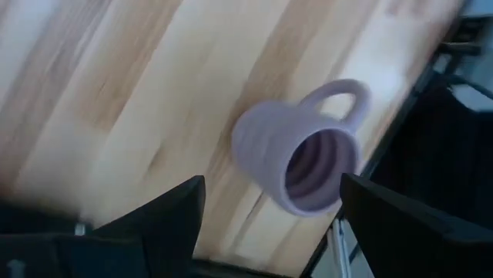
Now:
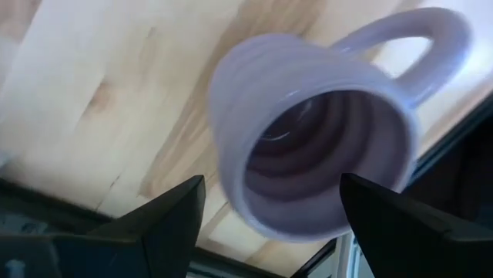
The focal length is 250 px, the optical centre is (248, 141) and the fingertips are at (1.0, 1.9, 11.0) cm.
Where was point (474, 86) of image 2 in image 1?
[387, 107]
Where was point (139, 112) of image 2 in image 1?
[182, 164]
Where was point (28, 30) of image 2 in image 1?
[115, 123]
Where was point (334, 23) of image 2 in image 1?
[297, 87]
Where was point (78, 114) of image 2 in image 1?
[141, 174]
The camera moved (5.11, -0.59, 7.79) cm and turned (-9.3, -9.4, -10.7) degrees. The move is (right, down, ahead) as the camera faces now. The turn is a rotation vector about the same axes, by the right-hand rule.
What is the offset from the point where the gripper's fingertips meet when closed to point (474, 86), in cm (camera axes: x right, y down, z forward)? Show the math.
Same point in image 1: (387, 107)
Lens distortion: small, but the shift is too small to rely on once the turn is undone
Depth: about 20.7 cm
Right of the camera: about 19.0 cm
Down from the camera: about -4.6 cm
Offset = (right, down, depth) - fingertips = (19.0, -4.6, 20.7) - (1.0, 1.9, 11.0) = (18.0, -6.5, 9.7) cm
Is that point where the fingertips would close? no
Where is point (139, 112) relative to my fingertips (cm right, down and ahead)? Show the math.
Same point in image 1: (182, 164)
Lens distortion: small
Corrected for the turn = (182, 164) rotated by (9.3, 9.4, 10.7) degrees = (225, 115)
Disparity in x = 225 - 139 = 86 px
Pixels from centre = 225 - 248 = -23 px
Depth = (focal length * move right - pixels from centre * move ahead) / disparity = (250 * 5.11 - (-23) * 7.79) / 86 = (1277.5 - (-179.17)) / 86 = 1456.67 / 86 = 16.9 cm
Right of the camera = (x - centre x) * depth / focal length = (139 - 248) * 16.9 / 250 = -7.4 cm
Down from the camera = (y - centre y) * depth / focal length = (112 - 141) * 16.9 / 250 = -2.0 cm
Offset = (right, down, depth) - fingertips = (-7.4, -2.0, 16.9) - (1.0, 1.9, 11.0) = (-8.4, -3.9, 5.9) cm
Is that point where the fingertips would close? no
